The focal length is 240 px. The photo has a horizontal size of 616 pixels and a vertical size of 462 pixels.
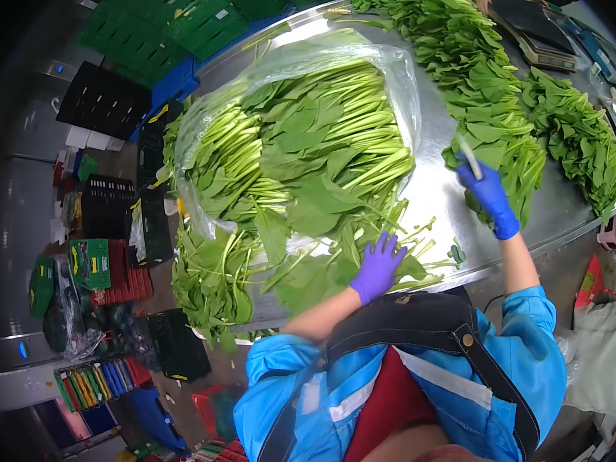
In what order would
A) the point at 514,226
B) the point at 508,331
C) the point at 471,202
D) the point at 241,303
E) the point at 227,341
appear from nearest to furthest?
the point at 508,331 < the point at 514,226 < the point at 471,202 < the point at 241,303 < the point at 227,341

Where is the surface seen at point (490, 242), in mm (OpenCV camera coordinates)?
(431, 19, 441)

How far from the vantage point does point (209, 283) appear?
66.4 cm

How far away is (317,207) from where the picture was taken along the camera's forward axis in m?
0.488

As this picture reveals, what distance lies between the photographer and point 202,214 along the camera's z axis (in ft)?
2.237

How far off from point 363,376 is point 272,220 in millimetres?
474

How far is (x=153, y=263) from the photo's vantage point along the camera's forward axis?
1842 mm

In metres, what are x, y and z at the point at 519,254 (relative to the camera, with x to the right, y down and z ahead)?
(0.347, 0.031, 0.274)

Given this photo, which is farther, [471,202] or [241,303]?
[241,303]

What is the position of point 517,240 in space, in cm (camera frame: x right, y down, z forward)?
(34.1, 0.9, 27.6)

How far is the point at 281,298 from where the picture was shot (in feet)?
1.987

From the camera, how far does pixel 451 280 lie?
0.460 m

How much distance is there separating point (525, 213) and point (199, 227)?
0.905 metres

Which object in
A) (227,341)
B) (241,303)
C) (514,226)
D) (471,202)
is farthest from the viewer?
(227,341)

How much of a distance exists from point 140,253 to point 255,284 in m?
1.730

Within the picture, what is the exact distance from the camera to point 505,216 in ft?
0.926

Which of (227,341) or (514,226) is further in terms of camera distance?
(227,341)

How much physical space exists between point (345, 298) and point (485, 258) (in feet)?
1.166

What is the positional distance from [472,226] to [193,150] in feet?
2.302

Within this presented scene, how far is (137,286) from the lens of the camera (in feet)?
5.813

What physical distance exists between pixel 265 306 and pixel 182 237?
0.588 metres

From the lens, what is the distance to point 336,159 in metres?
0.472

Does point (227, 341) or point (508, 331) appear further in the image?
point (227, 341)
